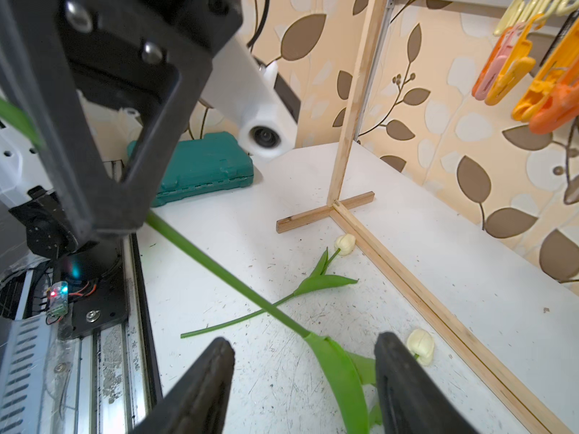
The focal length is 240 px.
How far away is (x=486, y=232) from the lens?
0.57 meters

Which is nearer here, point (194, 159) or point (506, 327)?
point (506, 327)

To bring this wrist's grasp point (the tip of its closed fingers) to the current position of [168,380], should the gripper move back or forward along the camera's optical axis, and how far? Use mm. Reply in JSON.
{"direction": "forward", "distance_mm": 204}

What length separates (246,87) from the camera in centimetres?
14.5

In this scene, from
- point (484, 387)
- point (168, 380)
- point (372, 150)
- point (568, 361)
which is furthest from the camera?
point (372, 150)

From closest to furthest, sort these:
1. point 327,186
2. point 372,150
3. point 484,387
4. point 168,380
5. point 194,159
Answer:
point 168,380
point 484,387
point 194,159
point 327,186
point 372,150

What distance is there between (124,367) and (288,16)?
0.72 m

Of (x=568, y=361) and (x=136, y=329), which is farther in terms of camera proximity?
(x=568, y=361)

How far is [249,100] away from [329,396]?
0.32m

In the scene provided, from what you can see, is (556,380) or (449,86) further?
(449,86)

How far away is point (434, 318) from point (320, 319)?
0.18m

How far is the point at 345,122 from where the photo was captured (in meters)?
0.42

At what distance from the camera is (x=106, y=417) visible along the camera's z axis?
0.27 metres

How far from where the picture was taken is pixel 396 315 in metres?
0.39

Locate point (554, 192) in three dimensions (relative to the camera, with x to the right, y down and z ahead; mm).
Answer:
(520, -44, 451)

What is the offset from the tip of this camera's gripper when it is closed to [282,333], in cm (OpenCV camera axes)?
(-1.4, 10.6, 25.4)

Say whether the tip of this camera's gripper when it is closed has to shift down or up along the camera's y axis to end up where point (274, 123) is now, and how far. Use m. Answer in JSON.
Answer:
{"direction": "up", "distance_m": 0.103}

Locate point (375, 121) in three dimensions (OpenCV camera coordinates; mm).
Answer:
(297, -306, 815)

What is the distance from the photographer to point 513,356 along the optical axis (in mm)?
356

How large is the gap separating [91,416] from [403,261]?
1.617 feet

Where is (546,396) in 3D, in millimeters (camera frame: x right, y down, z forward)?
(353, 230, 320)

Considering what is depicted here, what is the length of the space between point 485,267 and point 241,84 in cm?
57.7

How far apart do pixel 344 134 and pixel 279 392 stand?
1.249 feet

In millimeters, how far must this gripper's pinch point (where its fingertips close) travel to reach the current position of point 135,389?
296

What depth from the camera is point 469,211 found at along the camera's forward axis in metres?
0.59

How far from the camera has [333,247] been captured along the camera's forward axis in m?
0.48

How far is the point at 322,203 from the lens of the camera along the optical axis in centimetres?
58.1
